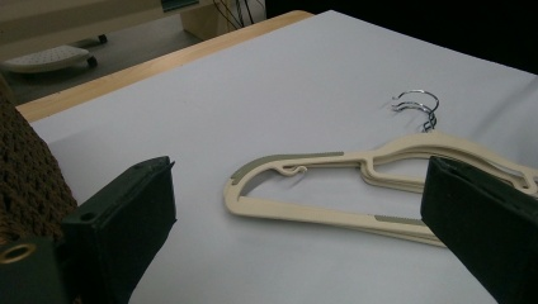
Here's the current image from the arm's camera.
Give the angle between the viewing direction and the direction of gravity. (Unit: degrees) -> ~44°.
